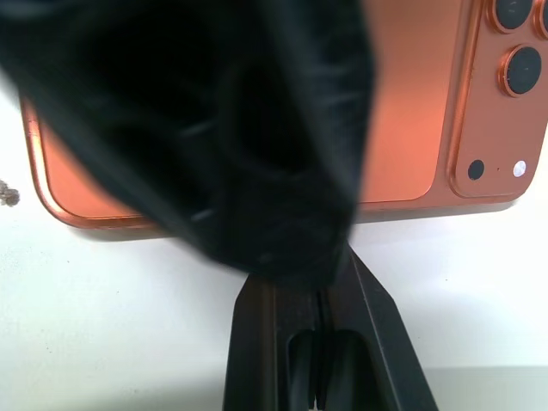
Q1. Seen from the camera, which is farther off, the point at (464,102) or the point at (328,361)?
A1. The point at (464,102).

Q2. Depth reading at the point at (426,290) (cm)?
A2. 14 cm.

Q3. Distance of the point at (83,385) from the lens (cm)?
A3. 10 cm.

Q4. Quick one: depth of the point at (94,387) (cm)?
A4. 10 cm.

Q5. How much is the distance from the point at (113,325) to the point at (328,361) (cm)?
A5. 8 cm.

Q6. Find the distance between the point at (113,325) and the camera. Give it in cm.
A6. 11 cm.

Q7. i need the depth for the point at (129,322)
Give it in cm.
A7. 11 cm.

